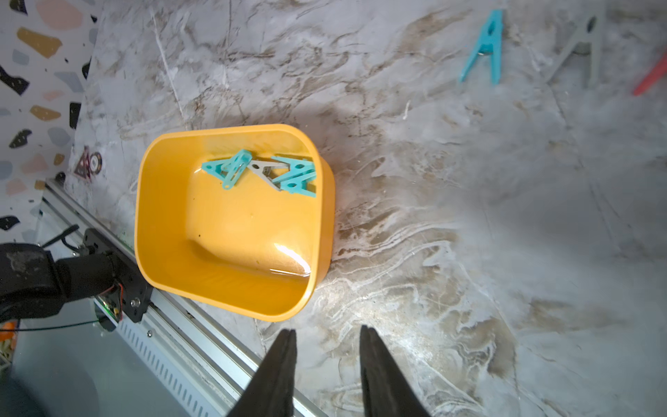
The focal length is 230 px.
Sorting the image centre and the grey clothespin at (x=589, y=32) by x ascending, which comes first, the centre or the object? The centre.
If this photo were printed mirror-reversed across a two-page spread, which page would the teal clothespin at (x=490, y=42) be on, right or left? Left.
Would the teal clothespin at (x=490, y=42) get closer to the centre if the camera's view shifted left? No.
